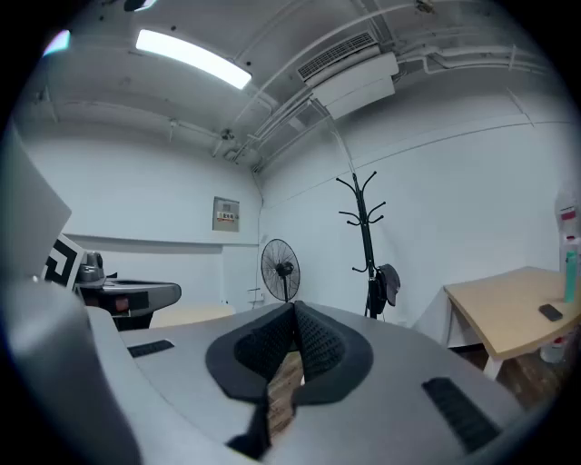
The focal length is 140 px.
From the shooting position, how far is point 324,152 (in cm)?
192.9

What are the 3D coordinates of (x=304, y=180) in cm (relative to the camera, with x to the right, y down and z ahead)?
(20.3, -85.0, 214.1)

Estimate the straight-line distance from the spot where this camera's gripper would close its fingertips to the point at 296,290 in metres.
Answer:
1.759

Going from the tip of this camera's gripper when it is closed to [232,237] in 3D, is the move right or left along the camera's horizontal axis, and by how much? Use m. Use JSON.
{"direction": "left", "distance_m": 1.012}

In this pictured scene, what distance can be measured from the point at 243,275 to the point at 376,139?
9.518 ft

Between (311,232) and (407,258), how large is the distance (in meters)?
1.232

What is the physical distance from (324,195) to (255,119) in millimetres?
1815

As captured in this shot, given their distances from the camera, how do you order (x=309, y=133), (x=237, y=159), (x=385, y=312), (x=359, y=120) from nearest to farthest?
(x=385, y=312)
(x=359, y=120)
(x=309, y=133)
(x=237, y=159)

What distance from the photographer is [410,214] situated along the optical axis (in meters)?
1.173

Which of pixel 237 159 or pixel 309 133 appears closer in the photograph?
pixel 309 133

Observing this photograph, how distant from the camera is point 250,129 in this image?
6.990 feet

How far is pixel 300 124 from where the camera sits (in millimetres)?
2088

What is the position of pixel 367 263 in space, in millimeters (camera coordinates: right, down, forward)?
(540, 221, 912)

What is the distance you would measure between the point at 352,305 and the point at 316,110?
10.109ft

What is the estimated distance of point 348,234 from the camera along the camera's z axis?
1616 mm

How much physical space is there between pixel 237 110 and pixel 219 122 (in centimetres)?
37.0

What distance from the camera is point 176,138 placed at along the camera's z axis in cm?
167.9

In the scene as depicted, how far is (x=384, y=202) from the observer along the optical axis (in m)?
1.000

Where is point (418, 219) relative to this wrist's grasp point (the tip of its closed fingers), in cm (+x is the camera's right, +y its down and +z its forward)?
(129.0, -19.3, 101.3)

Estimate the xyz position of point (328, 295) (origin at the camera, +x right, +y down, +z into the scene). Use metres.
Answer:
(0.476, 0.823, 1.701)

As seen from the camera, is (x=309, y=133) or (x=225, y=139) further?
(x=309, y=133)

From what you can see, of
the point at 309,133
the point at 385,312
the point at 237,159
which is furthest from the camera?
the point at 237,159

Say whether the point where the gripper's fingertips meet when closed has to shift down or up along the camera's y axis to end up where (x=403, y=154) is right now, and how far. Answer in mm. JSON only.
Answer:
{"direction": "up", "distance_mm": 958}

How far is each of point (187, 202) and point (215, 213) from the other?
0.486 m

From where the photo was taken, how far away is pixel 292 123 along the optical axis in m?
2.040

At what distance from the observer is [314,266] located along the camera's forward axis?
1880mm
